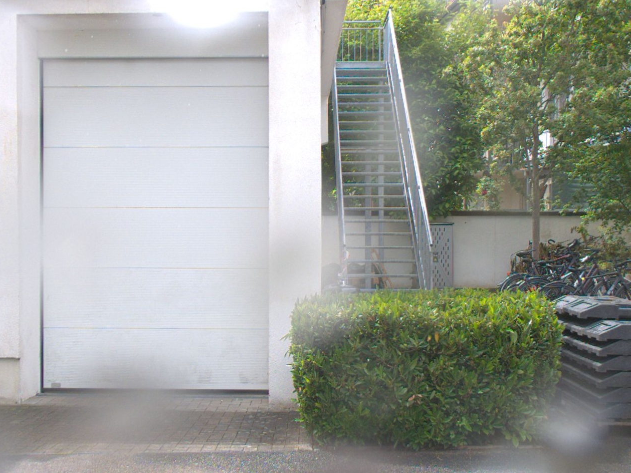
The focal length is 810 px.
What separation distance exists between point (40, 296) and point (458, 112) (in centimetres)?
1384

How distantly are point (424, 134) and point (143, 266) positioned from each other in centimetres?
1078

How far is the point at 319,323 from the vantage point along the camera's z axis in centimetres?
586

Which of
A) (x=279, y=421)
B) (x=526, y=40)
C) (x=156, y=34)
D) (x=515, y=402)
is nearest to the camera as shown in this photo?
(x=515, y=402)

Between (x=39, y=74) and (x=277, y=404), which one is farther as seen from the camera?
(x=39, y=74)

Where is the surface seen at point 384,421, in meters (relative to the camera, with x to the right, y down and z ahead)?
(0.48, 1.25, 5.75)

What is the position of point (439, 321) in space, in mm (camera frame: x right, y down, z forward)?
(876, 576, 5772)

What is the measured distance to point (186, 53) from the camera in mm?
8348

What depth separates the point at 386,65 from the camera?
16.0m

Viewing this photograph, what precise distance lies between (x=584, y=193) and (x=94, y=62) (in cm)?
1150

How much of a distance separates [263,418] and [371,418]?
2.58 metres

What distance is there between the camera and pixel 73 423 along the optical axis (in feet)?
27.3

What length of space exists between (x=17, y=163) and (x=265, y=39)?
2.77 meters

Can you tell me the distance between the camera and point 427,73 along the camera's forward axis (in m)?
19.1

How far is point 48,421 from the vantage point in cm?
718

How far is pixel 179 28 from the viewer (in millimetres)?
8286

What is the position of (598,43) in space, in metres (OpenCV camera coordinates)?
(5.51, -3.59, 16.05)

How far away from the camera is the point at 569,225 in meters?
19.1

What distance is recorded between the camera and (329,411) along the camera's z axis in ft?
19.1

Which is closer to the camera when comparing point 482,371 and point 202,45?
point 482,371

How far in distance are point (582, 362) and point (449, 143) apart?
1257cm

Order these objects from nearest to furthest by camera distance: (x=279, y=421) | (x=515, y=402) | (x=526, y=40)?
(x=515, y=402) < (x=279, y=421) < (x=526, y=40)

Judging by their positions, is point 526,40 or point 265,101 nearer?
point 265,101
